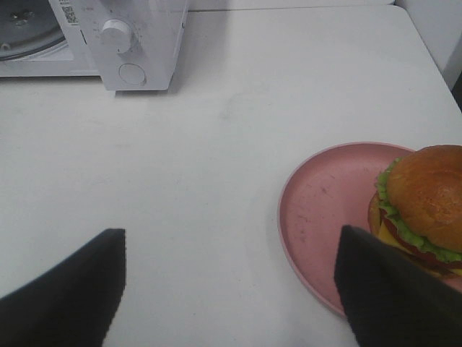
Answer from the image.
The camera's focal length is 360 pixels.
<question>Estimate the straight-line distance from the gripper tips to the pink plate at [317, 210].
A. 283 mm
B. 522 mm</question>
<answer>A</answer>
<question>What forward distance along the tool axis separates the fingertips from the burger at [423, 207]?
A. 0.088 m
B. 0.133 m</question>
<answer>B</answer>
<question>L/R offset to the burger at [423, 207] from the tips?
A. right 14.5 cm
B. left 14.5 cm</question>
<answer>A</answer>
